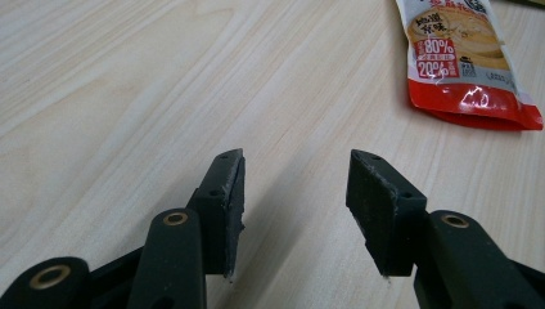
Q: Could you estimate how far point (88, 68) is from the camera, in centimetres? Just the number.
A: 14.3
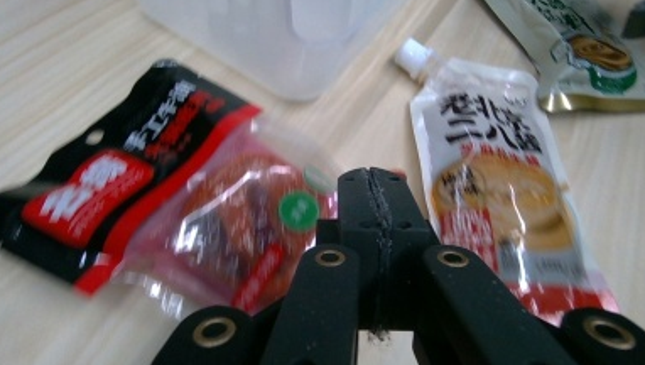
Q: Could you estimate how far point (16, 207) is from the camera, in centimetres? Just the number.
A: 14.3
